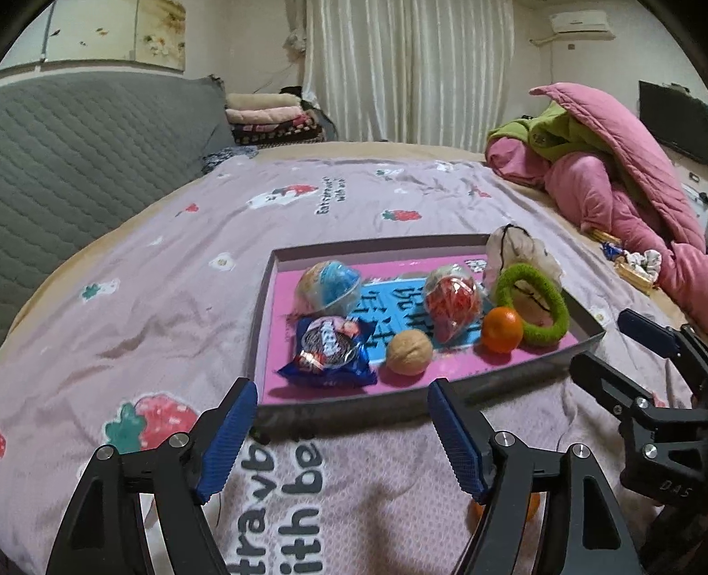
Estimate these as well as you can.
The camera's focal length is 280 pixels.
1. What's the camera's distance to the bed located at (165, 277) in centimeters?
32.0
2. Which one is deeper in the image, the tray located at (349, 400) or the spot at pixel (551, 138)?
spot at pixel (551, 138)
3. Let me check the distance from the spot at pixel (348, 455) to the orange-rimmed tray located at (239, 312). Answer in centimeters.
not in this picture
4. Range to the spot at pixel (241, 153) in centimeters?
126.8
